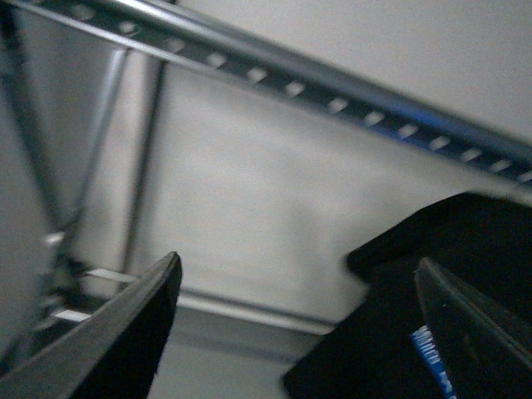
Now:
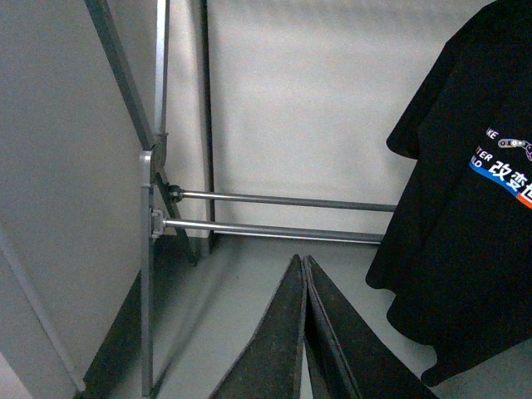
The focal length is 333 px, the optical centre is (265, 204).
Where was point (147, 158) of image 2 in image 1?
[53, 240]
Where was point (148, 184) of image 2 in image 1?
[46, 271]
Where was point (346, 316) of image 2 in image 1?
on the gripper
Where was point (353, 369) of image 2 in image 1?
on the gripper
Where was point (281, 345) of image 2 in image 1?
on the gripper
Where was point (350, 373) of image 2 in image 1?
on the gripper
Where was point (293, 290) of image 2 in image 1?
on the gripper
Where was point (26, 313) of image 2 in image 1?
out of view
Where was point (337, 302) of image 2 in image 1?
on the gripper
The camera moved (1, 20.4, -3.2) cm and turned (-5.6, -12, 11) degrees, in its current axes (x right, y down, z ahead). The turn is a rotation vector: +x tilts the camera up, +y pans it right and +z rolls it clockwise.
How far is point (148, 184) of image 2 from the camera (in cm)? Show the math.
In image 1: (46, 271)
Lens distortion: small
Corrected for the turn = (46, 271) rotated by (5.6, 12, -11) degrees = (149, 262)
Shift in y = 262 - 184 = 78 px
Pixels from centre = 262 - 204 = 58 px
Depth = (focal length * move down - pixels from centre * move ahead) / shift = (333 * 20.4 - 58 * (-3.2)) / 78 = (6793.2 - (-185.6)) / 78 = 6978.8 / 78 = 89.5 cm
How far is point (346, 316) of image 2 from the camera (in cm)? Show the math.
In image 1: it moves with the camera, so can't triangulate
Depth by eye: about 7.5 cm
